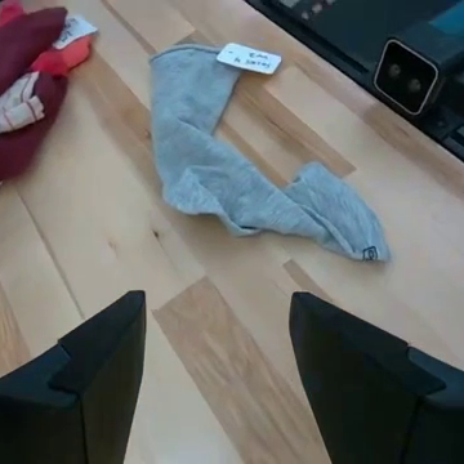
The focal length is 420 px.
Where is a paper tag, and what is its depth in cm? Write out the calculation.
Pixel: (249, 58)
Opposite edges: (219, 50), (278, 67)
Size in pixels = √((278 − 219)² + (67 − 50)²) = 61 px
Real size ≈ 5.2 cm
Depth = focal length × real size ÷ size in pixels = 420 × 5.2 ÷ 61 = 35.8 cm
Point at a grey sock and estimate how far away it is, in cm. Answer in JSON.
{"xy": [242, 181], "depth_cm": 29.5}
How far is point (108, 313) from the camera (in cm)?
8.7
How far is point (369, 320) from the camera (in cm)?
25.3
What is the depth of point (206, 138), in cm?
30.3
